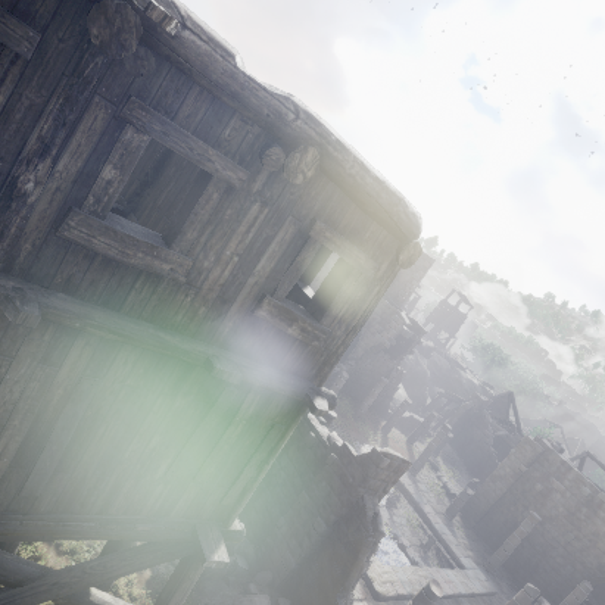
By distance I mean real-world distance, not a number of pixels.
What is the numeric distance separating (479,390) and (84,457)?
216 feet

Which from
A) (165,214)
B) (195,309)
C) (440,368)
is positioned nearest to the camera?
(195,309)

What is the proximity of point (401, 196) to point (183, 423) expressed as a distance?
4192 mm

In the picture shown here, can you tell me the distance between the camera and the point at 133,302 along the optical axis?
5135 mm

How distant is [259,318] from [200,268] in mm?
1105

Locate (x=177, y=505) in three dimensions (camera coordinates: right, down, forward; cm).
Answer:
(-185, 300, 691)

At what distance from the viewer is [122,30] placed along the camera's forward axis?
3.97 meters

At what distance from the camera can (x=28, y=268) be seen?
4.50m

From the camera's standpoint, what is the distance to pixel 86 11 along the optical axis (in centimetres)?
389

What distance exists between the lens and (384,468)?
12.3m

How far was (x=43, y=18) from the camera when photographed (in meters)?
3.79

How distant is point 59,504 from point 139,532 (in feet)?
4.31

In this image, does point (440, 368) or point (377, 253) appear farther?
point (440, 368)

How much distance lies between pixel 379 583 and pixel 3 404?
1635 cm

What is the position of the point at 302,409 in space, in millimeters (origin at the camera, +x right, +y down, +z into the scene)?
(1, 1653, 7197)

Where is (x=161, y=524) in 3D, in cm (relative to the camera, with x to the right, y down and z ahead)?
(-207, 326, 686)

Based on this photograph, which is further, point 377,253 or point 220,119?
point 377,253

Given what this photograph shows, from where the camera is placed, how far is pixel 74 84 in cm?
402

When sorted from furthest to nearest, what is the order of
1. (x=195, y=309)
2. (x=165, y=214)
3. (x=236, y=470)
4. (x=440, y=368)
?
(x=440, y=368) → (x=165, y=214) → (x=236, y=470) → (x=195, y=309)

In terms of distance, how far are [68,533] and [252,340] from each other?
3.40 m

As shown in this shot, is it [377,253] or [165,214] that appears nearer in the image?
[377,253]

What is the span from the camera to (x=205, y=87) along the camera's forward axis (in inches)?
178

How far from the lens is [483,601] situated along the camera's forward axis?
21396mm
